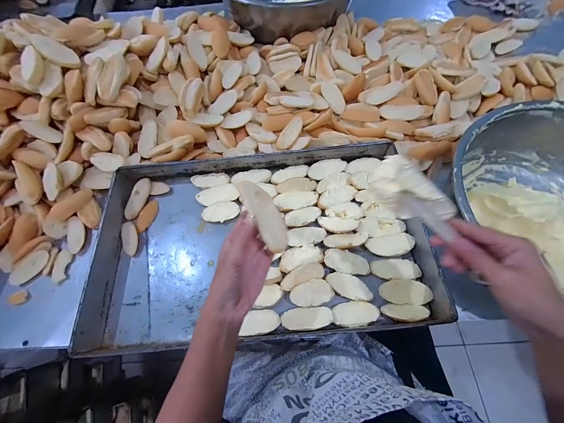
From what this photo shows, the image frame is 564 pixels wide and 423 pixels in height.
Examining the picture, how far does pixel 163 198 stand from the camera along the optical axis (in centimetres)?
55.9

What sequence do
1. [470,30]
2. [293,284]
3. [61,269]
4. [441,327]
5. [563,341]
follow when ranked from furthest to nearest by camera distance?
[441,327] > [470,30] > [61,269] > [293,284] > [563,341]

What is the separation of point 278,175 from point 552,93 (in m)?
0.70

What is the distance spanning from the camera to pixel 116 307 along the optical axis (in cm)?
47.4

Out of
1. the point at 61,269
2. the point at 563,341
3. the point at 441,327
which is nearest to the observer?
the point at 563,341

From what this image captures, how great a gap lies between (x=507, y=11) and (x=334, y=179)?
855 mm

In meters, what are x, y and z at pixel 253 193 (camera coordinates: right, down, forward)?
(-0.036, -0.023, 0.311)

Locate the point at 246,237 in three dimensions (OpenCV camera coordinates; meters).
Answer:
(-0.042, 0.031, 0.285)

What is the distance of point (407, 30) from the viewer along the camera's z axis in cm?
75.4

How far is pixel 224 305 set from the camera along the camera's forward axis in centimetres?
28.9

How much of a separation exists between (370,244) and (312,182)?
18.0 centimetres

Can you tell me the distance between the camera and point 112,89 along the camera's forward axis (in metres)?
0.51

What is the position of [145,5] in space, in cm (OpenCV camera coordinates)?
(-112.2, -168.5, 196.6)

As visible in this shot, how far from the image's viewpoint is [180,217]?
540 millimetres

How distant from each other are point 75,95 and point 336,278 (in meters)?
0.65

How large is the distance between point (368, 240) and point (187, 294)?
0.38m

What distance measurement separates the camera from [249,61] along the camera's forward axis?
656 millimetres

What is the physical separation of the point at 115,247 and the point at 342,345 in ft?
1.64

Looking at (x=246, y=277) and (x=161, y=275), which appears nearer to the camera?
(x=246, y=277)

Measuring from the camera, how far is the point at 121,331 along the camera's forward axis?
45.3cm

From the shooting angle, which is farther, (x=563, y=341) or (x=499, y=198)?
(x=499, y=198)

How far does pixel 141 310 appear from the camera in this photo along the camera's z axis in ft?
1.54

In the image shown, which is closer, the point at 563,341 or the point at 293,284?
the point at 563,341
